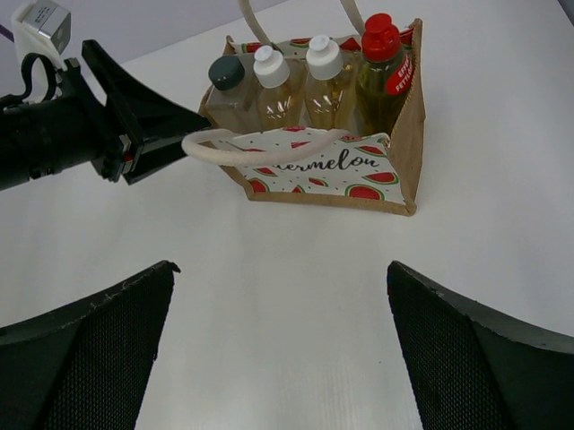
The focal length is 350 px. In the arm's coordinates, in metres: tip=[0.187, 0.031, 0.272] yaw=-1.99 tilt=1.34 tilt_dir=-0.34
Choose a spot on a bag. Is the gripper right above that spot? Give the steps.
Bag: at (333, 170)
Spot straight below the gripper: (365, 339)
Gap right in the image ~ -0.006 m
Gap up in the image ~ 0.167 m
Image right, in the arm's axes = (cos(yaw), sin(yaw)) = (cos(-1.99), sin(-1.99)) = (-0.407, -0.913)
Image up, in the arm's axes = (-sin(yaw), cos(yaw)) = (0.913, -0.407)
Move = gap right * image right + gap up * image up = -0.006 * (-0.407, -0.913) + 0.167 * (0.913, -0.407) = (0.155, -0.062) m
Target = tip + move = (0.187, 0.031) + (0.155, -0.062) = (0.342, -0.031) m
Length of the move = sqrt(0.155**2 + (-0.062)**2) = 0.167 m
Lined up (within 0.02 m)? 0.167 >= 0.02, so no
